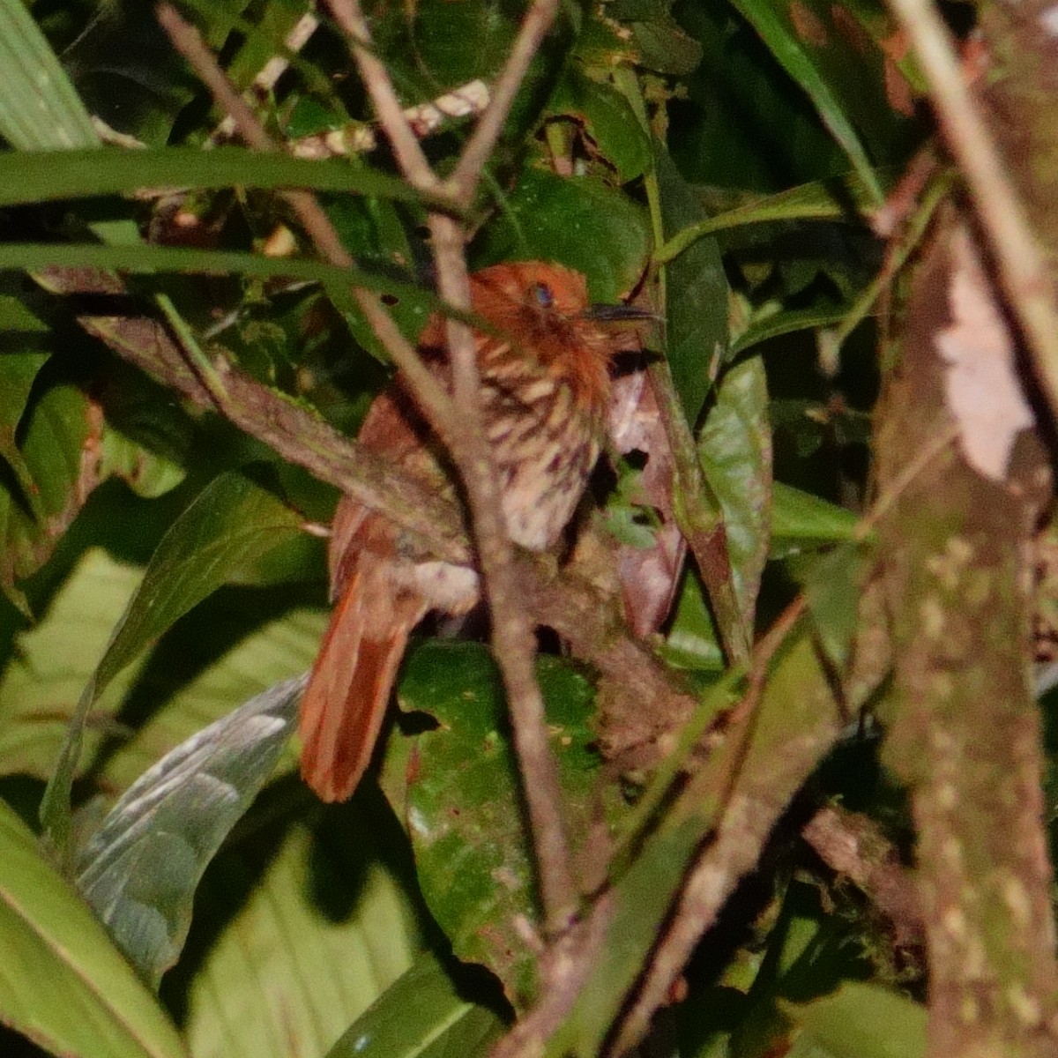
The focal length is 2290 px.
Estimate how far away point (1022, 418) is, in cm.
37.0
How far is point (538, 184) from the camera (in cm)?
56.0
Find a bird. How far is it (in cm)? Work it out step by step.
Pixel: (531, 473)
Endpoints: (302, 773), (582, 279)
Apparent span = sqrt((582 - 302)^2 + (773 - 279)^2) = 568 px
Physical span ≈ 16.0 cm
Distance = focal length * physical span / apparent span = 2290 * 16.0 / 568 = 64.5 cm
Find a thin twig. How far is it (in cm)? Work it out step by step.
Pixel: (682, 449)
Endpoints: (619, 68), (729, 660)
Apparent span = sqrt((729 - 619)^2 + (660 - 68)^2) = 602 px
Physical span ≈ 14.3 cm
Distance = focal length * physical span / apparent span = 2290 * 14.3 / 602 = 54.4 cm
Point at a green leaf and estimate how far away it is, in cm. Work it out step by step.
Pixel: (171, 593)
Endpoints: (41, 815), (254, 486)
Apparent span = sqrt((254 - 41)^2 + (815 - 486)^2) = 392 px
Physical span ≈ 9.3 cm
Distance = focal length * physical span / apparent span = 2290 * 9.3 / 392 = 54.3 cm
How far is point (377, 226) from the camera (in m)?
0.54
